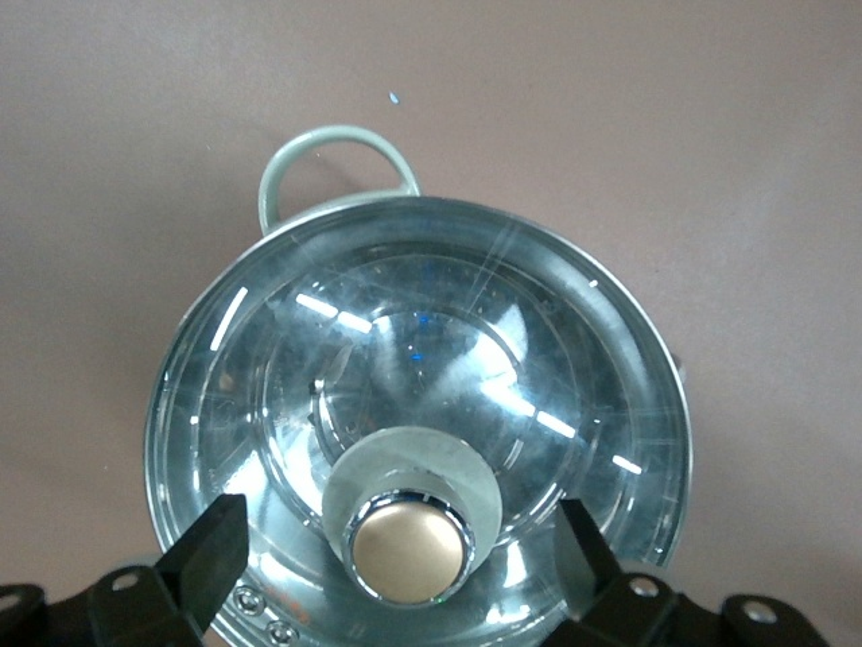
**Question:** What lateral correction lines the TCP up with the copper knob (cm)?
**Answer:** 0.2 centimetres right

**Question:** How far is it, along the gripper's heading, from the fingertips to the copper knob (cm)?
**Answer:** 1.4 centimetres

